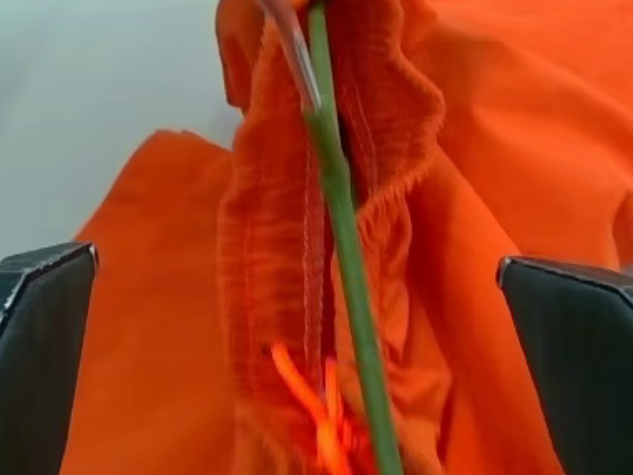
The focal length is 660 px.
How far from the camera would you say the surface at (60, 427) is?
7.9 cm
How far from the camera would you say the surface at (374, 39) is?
15.5 cm
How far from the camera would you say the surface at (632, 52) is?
27.0 cm
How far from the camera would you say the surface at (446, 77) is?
24.9 cm
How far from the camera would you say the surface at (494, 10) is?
28.4 cm
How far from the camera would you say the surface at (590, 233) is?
21.3 cm
